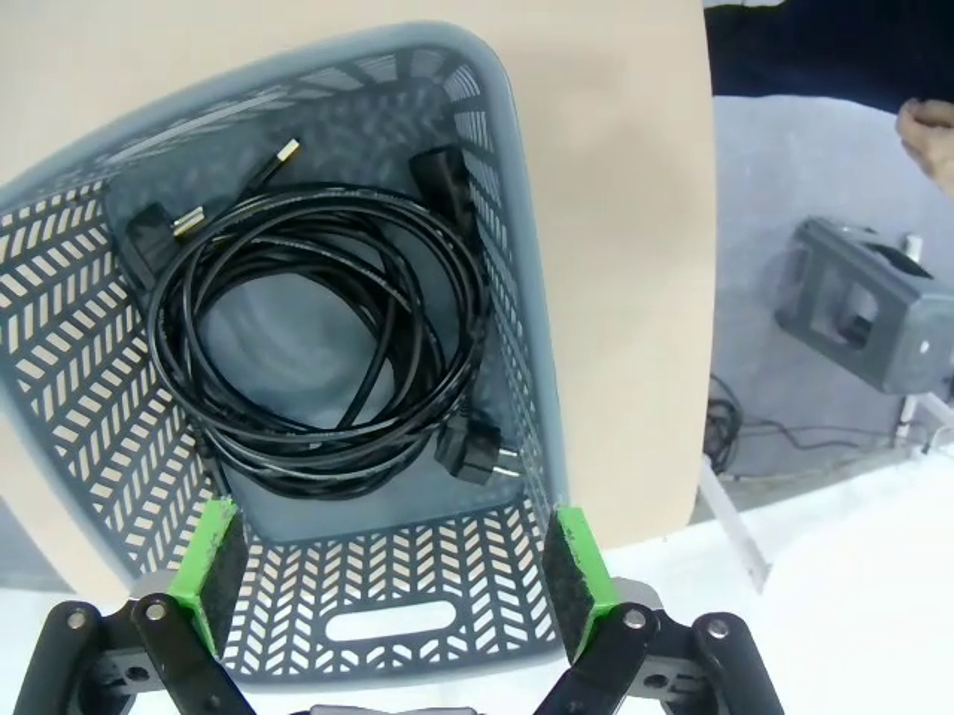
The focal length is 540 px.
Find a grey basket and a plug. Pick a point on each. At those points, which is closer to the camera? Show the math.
Grey basket: pixel (376, 97), depth: about 23.7 cm
Plug: pixel (468, 450), depth: about 31.0 cm
Compare the depths: 23.7 < 31.0
Closer to the camera: grey basket
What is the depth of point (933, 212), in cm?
116.3
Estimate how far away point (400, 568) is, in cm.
34.5
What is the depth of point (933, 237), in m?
1.205
